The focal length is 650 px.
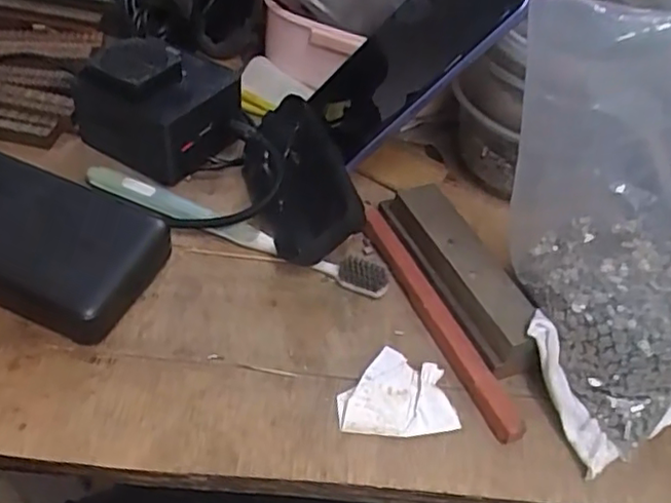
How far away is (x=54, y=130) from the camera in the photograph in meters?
0.395

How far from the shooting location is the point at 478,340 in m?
0.320

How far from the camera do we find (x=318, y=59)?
43.4cm

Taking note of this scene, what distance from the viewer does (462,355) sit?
1.040 ft

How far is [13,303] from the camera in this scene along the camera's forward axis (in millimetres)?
308

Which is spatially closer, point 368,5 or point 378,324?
point 378,324

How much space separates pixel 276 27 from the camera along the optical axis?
0.436 m

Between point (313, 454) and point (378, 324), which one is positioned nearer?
point (313, 454)

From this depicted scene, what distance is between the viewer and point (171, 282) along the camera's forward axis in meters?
0.338

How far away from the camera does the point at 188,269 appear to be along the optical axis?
347 mm

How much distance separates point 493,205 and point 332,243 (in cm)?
12.0

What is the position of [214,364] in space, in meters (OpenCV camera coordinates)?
(-0.058, 0.054, 0.307)

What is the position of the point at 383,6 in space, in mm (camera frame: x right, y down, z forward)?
(31, -156, 418)

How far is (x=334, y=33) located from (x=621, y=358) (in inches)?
9.98

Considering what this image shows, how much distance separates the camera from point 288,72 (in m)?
0.448

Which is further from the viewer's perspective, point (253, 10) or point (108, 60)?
point (253, 10)

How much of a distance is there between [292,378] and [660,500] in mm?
171

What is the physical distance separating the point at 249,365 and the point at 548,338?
0.140 meters

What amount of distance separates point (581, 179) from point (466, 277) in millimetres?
93

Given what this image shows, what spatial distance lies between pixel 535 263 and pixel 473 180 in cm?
9.8

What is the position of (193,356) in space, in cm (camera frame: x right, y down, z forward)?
(-6.8, 5.0, 30.8)

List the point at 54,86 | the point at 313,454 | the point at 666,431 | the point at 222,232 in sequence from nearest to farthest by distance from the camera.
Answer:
the point at 313,454 → the point at 666,431 → the point at 222,232 → the point at 54,86

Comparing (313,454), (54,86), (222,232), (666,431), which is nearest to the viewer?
(313,454)
